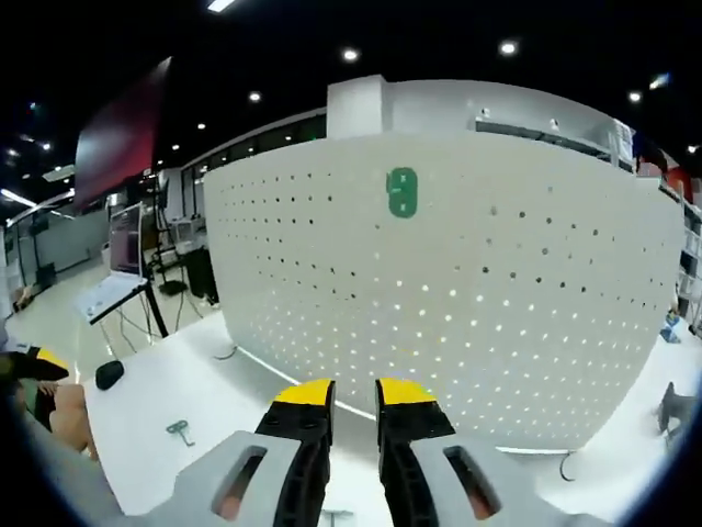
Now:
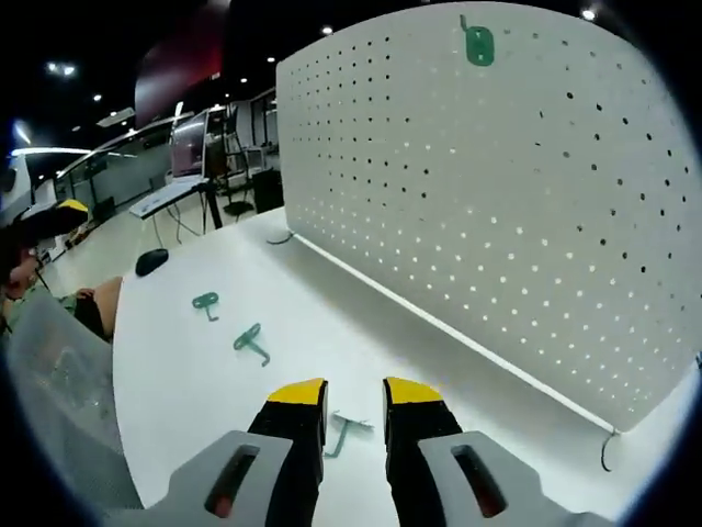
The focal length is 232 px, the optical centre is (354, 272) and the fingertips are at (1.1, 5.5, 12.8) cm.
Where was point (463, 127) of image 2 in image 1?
[389, 257]
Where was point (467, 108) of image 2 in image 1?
[393, 244]
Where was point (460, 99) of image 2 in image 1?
[385, 236]
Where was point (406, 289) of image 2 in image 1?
[349, 383]
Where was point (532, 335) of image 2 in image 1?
[470, 408]
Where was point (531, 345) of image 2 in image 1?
[471, 414]
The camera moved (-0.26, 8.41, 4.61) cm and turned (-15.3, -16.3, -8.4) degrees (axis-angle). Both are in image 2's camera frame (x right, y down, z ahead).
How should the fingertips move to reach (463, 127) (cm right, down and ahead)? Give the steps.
Same point in image 1: (389, 257)
Lens distortion: too large to triangulate
Estimated depth ≈ 15.6 cm
Right of the camera ≈ 9.4 cm
Down from the camera ≈ -12.5 cm
From the fingertips = (right, down, depth) − fingertips = (9.4, -12.5, 15.6) − (1.1, 5.5, 12.8) = (8.3, -18.0, 2.8) cm
Between the fingers? no
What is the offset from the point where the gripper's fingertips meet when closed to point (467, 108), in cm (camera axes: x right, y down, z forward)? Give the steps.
Same point in image 1: (393, 244)
Lens distortion: too large to triangulate
Estimated depth ≈ 14.3 cm
Right of the camera ≈ 9.6 cm
Down from the camera ≈ -13.9 cm
From the fingertips = (right, down, depth) − fingertips = (9.6, -13.9, 14.3) − (1.1, 5.5, 12.8) = (8.5, -19.4, 1.5) cm
Between the fingers? no
